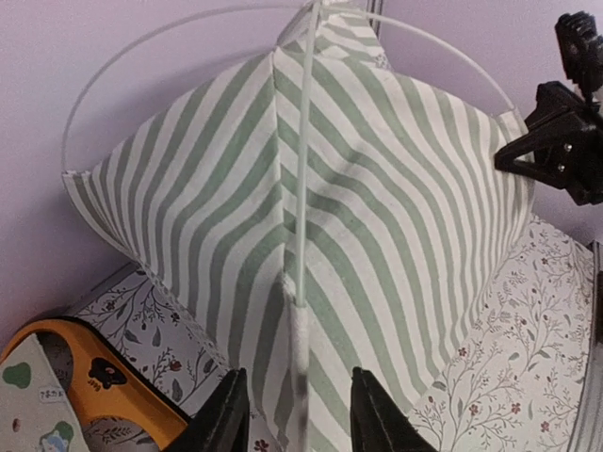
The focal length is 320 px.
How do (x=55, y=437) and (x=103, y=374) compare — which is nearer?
(x=55, y=437)

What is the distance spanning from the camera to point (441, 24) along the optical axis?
58.5 cm

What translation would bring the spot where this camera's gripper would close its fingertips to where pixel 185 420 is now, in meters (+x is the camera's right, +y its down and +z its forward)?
(-0.136, 0.186, 0.224)

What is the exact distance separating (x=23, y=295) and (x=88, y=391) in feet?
0.614

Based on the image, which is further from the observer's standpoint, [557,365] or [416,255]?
[557,365]

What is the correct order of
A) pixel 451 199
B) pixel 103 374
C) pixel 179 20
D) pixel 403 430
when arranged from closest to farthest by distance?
pixel 403 430 → pixel 451 199 → pixel 103 374 → pixel 179 20

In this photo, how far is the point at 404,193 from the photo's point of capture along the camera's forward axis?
174mm

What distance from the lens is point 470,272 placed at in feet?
0.651

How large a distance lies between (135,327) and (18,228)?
21.4 centimetres

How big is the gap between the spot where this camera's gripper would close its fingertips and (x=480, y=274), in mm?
173

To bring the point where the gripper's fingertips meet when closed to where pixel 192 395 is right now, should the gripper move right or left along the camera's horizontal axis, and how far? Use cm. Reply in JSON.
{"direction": "left", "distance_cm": 13.2}

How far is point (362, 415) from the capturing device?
76mm

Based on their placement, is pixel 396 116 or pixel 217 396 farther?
pixel 396 116

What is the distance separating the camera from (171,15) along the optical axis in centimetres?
34.0

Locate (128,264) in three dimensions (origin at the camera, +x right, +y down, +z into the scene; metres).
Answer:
(-0.286, 0.071, 0.487)

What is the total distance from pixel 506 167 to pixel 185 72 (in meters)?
0.416

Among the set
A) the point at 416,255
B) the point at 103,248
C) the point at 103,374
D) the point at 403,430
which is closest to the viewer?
the point at 403,430

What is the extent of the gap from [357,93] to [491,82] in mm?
596

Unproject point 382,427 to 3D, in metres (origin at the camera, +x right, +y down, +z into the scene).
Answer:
(0.019, 0.047, 0.061)

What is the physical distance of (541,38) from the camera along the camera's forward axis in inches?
17.66

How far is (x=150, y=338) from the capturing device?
0.392 metres

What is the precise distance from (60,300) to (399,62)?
877mm

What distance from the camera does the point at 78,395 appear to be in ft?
0.916

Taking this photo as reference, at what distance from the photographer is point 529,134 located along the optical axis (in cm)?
19.6

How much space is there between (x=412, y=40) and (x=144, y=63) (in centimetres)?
60.7

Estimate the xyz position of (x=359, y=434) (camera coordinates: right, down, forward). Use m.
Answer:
(0.018, 0.062, 0.079)

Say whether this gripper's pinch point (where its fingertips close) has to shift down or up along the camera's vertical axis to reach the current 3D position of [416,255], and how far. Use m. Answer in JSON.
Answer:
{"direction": "up", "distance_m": 0.033}
